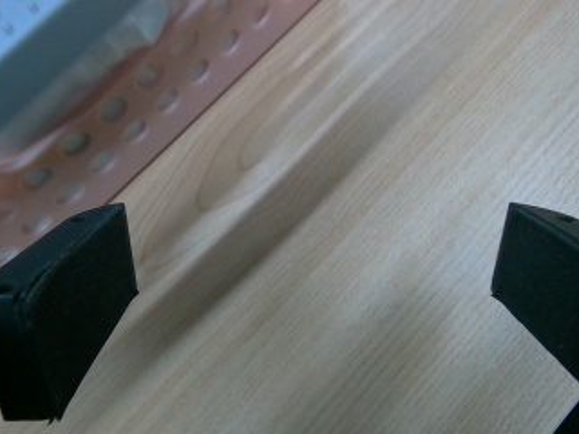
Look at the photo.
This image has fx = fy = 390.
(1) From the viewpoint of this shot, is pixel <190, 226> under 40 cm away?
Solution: yes
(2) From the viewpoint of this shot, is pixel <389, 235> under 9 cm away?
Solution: no
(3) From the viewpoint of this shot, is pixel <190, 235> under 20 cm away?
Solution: yes
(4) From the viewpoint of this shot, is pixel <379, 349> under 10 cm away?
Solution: no
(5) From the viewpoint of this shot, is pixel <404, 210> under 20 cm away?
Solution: yes
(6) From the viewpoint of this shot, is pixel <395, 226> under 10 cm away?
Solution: no
